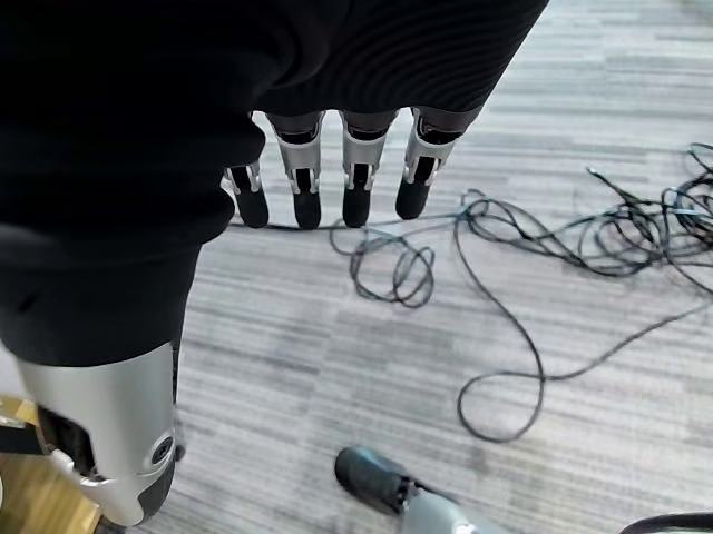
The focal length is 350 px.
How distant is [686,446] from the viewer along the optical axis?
49.4cm

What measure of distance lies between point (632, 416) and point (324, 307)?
0.52 m

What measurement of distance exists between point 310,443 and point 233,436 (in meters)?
0.14

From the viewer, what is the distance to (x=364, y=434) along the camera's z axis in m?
0.58

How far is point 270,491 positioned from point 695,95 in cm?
122.6

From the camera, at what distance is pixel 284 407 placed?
61.8 cm

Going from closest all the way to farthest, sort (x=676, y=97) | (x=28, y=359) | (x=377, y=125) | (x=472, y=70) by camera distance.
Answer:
(x=28, y=359) → (x=472, y=70) → (x=377, y=125) → (x=676, y=97)

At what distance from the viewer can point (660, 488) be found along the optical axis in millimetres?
477

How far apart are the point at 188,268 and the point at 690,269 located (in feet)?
2.73

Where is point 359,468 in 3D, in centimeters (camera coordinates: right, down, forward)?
(2.9, 28.1, 53.5)

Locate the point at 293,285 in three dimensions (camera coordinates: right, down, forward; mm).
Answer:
(-98, 4, 739)

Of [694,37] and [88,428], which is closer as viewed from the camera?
[88,428]

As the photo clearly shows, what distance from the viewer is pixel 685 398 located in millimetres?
521

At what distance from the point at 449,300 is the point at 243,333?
0.41m

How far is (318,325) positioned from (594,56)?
1.01m

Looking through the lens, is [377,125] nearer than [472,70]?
No

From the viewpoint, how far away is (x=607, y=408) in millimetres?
535

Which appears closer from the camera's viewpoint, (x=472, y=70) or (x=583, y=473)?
(x=472, y=70)

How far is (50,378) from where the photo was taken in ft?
0.20

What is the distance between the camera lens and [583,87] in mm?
872

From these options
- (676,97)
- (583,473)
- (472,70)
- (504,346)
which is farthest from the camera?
(676,97)

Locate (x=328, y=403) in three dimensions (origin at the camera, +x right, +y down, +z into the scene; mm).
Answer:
(-21, 208, 610)

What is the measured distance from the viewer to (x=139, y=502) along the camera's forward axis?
0.260 feet
